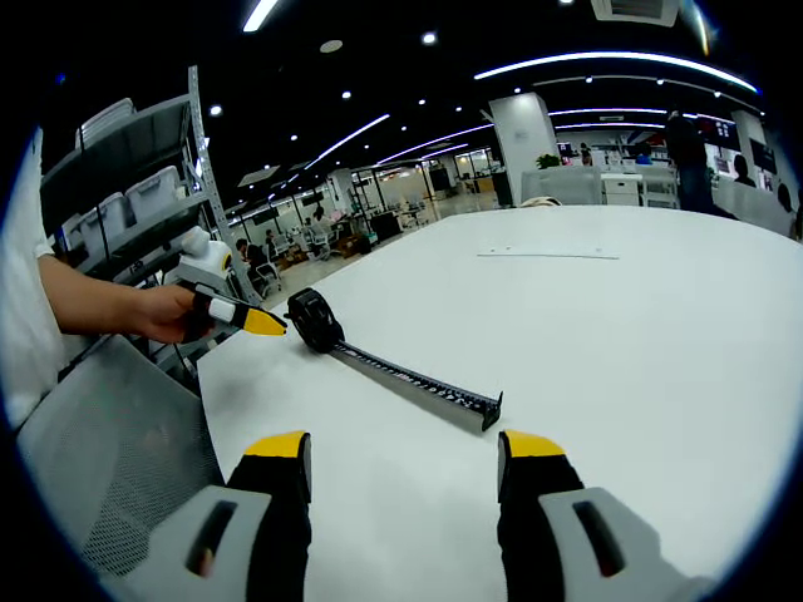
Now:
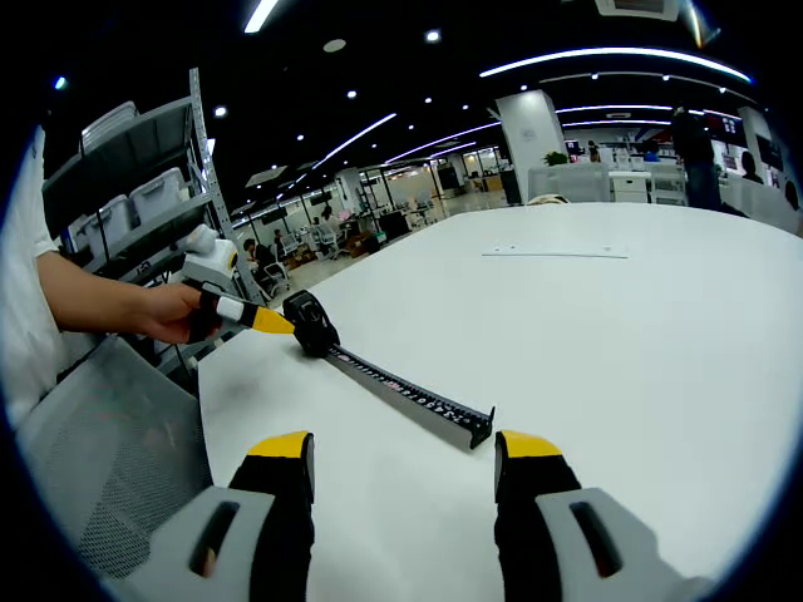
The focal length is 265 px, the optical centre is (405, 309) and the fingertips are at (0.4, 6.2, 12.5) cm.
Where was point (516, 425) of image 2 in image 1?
[519, 423]
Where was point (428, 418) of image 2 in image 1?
[438, 405]
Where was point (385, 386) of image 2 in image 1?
[395, 378]
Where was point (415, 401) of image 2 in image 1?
[426, 391]
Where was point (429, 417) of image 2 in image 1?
[440, 404]
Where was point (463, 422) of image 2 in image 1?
[474, 407]
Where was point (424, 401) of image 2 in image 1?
[435, 390]
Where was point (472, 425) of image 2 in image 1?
[483, 409]
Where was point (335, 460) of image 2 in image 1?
[334, 459]
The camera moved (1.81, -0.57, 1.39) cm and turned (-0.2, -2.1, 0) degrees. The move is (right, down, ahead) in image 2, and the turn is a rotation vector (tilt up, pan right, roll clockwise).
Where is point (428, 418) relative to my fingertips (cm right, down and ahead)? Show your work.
Same point in image 1: (438, 405)
Lens distortion: small
With the camera's turn undone = (438, 405) rotated by (0.2, 2.1, 0) degrees = (448, 404)
Parallax in x = 448 - 428 = 20 px
Pixels from centre = 448 - 405 = 43 px
Depth = (focal length × move right - pixels from centre × move ahead) / parallax = (265 × 1.81 - 43 × 1.39) / 20 = (479.65 - 59.77) / 20 = 419.88 / 20 = 21.0 cm
Right of the camera ≈ 1.9 cm
Down from the camera ≈ 9.2 cm
From the fingertips = (right, down, depth) - fingertips = (1.9, 9.2, 21.0) - (0.4, 6.2, 12.5) = (1.5, 3.0, 8.5) cm
Is that point where the fingertips would close? no
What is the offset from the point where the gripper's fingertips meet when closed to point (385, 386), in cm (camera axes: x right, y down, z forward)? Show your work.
Same point in image 1: (395, 378)
Lens distortion: small
With the camera's turn undone = (395, 378) rotated by (0.2, 2.1, 0) degrees = (405, 377)
Parallax in x = 405 - 385 = 20 px
Pixels from centre = 405 - 405 = 0 px
Depth = (focal length × move right - pixels from centre × move ahead) / parallax = (265 × 1.81 - 0 × 1.39) / 20 = (479.65 - 0) / 20 = 479.65 / 20 = 24.0 cm
Right of the camera ≈ -1.9 cm
Down from the camera ≈ 7.2 cm
From the fingertips = (right, down, depth) - fingertips = (-1.9, 7.2, 24.0) - (0.4, 6.2, 12.5) = (-2.3, 1.0, 11.5) cm
Is that point where the fingertips would close? no
